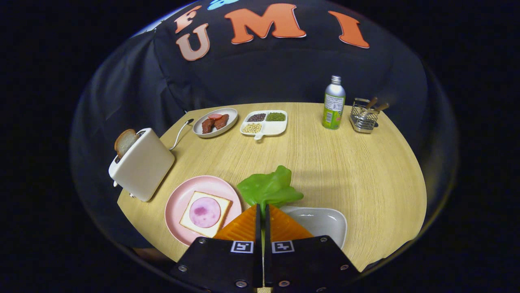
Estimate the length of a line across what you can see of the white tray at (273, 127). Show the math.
Real size ≈ 16.1 cm
Edges: (240, 126), (286, 123)
Apparent size = √((286 − 240)² + (126 − 123)²) = 46 px
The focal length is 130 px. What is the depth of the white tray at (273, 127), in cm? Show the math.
Depth = focal length × real size / apparent size = 130 × 16.1 / 46 = 45.5 cm
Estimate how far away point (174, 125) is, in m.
0.656
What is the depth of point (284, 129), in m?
0.398
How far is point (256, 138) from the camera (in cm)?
37.9
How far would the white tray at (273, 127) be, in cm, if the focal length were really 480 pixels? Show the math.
Depth = focal length × real size / apparent size = 480 × 16.1 / 46 = 168.0 cm
